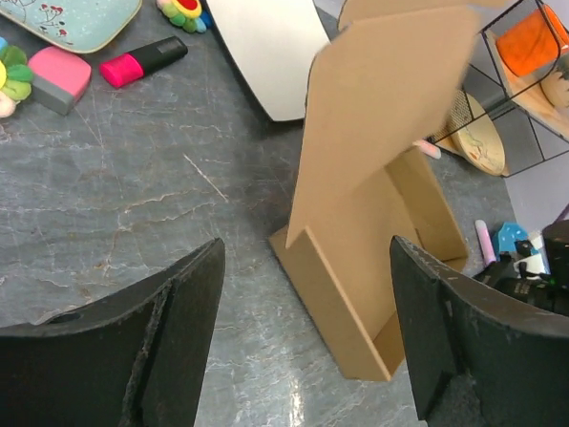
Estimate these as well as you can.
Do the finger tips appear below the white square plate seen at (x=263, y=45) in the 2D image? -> Yes.
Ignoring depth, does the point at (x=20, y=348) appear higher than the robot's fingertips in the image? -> No.
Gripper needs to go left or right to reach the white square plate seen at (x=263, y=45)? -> Left.
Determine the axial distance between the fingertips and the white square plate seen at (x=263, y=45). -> 399 mm.
